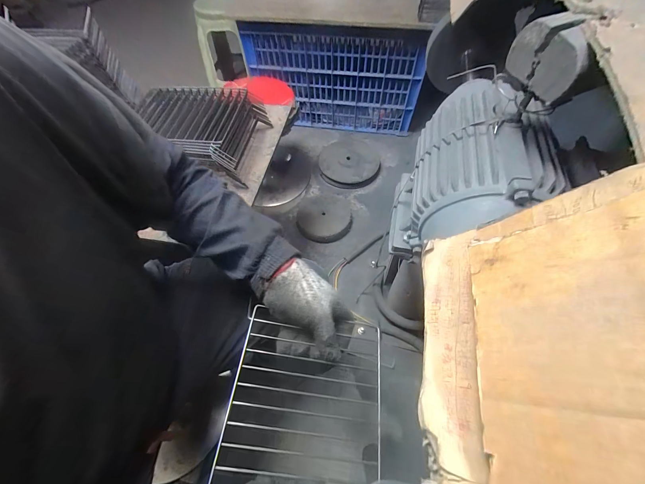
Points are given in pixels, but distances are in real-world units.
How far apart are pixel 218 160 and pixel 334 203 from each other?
65.9cm

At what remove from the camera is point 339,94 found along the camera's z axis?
4.449 ft

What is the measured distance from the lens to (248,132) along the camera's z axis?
0.71m

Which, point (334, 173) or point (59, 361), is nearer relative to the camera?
point (59, 361)

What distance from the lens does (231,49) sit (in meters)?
1.66

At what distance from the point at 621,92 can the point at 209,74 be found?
5.629 ft

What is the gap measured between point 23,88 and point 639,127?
42.5cm

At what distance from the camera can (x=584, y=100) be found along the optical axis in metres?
0.38

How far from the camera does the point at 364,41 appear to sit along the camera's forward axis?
1361mm

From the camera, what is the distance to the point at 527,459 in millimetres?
138

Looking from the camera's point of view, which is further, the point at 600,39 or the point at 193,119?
the point at 193,119

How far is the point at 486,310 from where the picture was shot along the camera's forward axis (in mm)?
183

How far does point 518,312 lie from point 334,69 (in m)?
1.34

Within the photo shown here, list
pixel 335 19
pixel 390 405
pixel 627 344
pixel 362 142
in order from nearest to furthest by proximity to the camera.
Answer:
pixel 627 344, pixel 390 405, pixel 335 19, pixel 362 142

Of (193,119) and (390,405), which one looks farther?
(390,405)

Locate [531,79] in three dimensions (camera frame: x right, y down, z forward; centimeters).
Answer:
(22.9, -17.8, 30.4)

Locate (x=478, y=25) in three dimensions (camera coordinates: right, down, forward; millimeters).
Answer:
(324, -449, 575)

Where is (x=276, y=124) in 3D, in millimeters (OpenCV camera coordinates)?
(-119, -307, 723)

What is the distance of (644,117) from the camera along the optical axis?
192 mm

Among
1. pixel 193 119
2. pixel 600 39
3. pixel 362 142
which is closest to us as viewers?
pixel 600 39

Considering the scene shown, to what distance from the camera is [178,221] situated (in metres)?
0.37

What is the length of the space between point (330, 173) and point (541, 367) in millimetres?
1209

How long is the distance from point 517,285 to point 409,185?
0.43m
